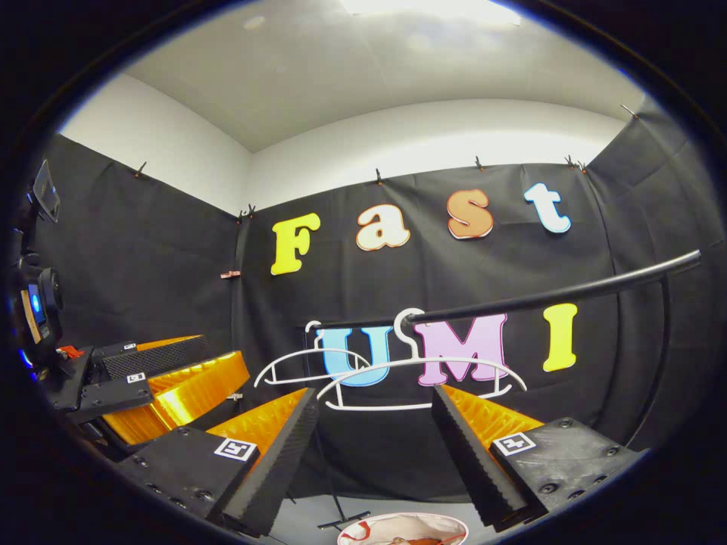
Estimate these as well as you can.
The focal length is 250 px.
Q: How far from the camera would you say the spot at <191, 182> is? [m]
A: Roughly 1.346 m
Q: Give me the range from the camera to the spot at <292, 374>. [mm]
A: Roughly 947 mm
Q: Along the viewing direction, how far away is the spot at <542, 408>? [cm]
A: Roughly 59.3 cm
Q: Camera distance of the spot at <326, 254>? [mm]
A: Roughly 1066 mm
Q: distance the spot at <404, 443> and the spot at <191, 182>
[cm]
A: Roughly 222.4 cm
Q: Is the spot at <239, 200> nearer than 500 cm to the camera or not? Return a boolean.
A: True
